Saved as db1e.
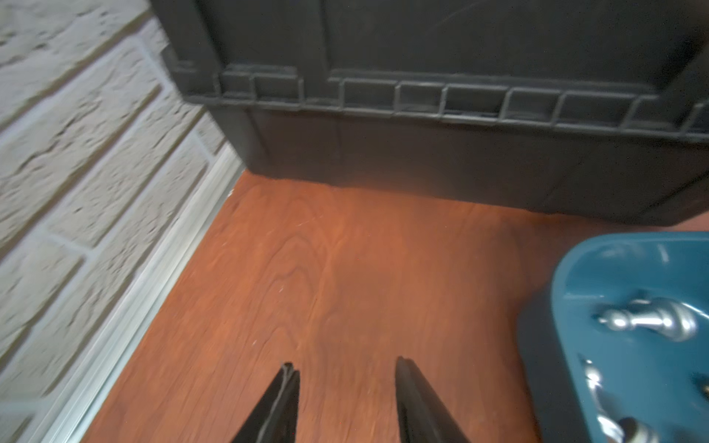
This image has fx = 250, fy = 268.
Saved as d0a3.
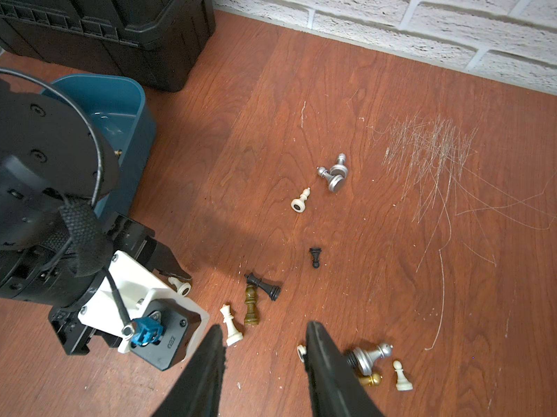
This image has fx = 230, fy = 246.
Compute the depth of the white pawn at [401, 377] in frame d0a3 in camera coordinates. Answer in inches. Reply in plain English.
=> About 10.1 inches.
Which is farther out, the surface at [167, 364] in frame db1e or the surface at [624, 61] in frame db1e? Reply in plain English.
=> I'd go with the surface at [167, 364] in frame db1e.
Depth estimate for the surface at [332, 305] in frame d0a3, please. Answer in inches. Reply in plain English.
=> Roughly 11.4 inches from the viewpoint.
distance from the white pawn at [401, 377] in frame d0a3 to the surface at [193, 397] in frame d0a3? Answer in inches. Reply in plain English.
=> I get 10.9 inches.
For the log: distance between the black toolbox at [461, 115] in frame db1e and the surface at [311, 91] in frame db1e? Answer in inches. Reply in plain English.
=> roughly 3.6 inches
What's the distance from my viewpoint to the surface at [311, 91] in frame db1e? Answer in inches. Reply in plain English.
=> 6.0 inches.
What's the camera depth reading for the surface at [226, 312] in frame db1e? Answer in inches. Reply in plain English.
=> Maybe 8.1 inches.
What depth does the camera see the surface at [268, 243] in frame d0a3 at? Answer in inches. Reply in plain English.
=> Roughly 12.4 inches from the viewpoint.
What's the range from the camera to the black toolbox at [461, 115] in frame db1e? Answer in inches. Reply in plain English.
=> The black toolbox at [461, 115] in frame db1e sits about 5.6 inches away.
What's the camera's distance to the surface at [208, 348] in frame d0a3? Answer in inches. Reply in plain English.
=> About 3.1 inches from the camera.
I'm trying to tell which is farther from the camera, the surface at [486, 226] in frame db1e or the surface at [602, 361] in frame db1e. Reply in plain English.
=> The surface at [486, 226] in frame db1e is the farther one.
